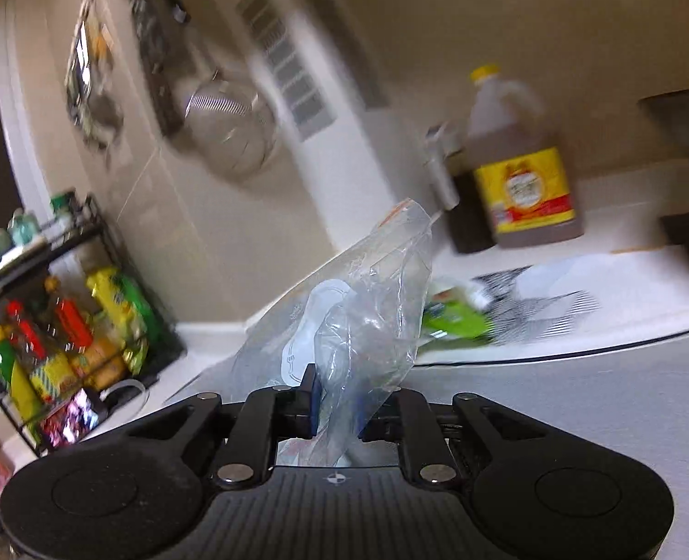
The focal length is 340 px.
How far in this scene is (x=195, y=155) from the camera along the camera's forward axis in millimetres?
434

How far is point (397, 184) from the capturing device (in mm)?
511

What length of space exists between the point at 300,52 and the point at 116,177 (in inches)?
15.93

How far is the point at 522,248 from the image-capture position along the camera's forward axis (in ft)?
1.46

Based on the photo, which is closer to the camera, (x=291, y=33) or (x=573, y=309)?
(x=573, y=309)

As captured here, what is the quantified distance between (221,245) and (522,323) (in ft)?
1.27

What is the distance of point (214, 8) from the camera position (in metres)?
0.46

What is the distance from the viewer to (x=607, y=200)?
0.40 metres

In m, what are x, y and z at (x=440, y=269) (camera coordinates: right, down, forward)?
(0.145, -0.016, 0.506)

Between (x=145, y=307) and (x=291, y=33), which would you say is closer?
(x=291, y=33)

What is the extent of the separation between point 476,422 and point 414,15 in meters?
0.62

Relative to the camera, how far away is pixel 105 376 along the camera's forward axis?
1.769 feet

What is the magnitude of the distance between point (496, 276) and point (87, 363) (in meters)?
0.71

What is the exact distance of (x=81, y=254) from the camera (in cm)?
68.2

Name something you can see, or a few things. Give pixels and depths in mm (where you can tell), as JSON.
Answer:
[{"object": "grey mat", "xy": [571, 390], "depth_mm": 179}, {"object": "green wrapper", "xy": [456, 321], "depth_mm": 277}, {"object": "wire strainer", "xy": [231, 132]}, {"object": "crumpled clear plastic bag", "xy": [373, 316]}, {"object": "dark bottle", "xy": [460, 215], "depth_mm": 490}, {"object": "large oil jug", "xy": [520, 183], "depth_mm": 399}]

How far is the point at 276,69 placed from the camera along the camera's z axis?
0.49m

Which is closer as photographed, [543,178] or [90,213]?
[543,178]

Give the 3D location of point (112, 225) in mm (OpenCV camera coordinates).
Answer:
(-520, -128, 642)
